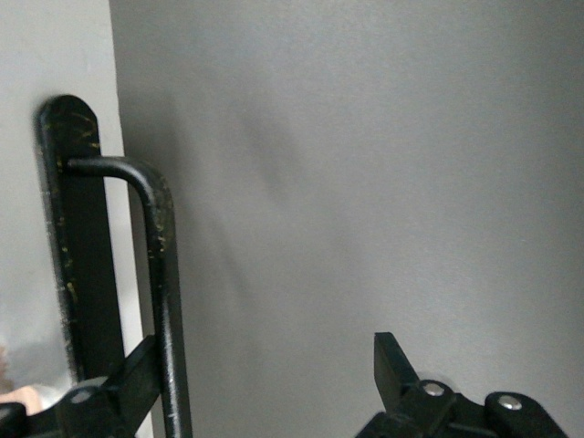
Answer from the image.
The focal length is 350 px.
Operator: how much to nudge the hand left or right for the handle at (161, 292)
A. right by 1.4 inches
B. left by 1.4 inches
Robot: B.
